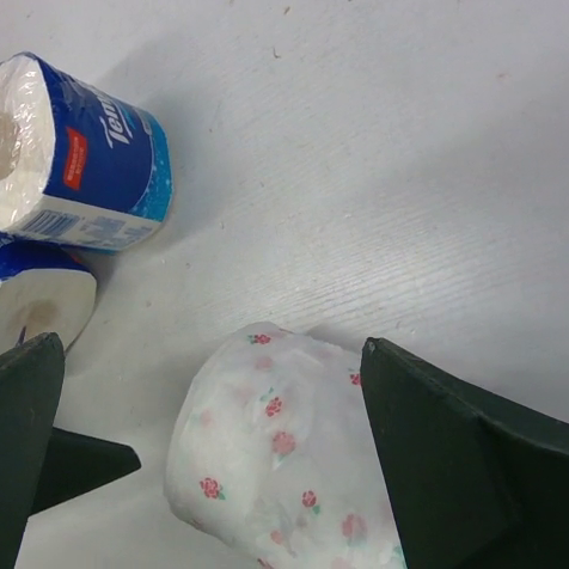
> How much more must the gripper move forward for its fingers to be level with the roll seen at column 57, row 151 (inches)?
Approx. 6.0 in.
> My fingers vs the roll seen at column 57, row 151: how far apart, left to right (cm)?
Left: 8.5 cm.
